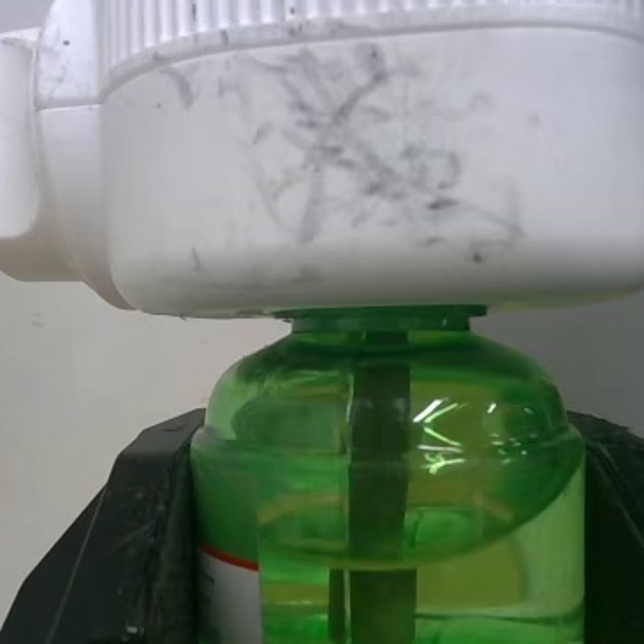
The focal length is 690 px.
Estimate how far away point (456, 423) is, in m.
0.064
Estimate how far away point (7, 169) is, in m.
0.069
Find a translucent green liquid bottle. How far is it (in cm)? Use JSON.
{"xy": [424, 414], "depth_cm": 6.4}
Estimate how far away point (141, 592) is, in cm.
6.0
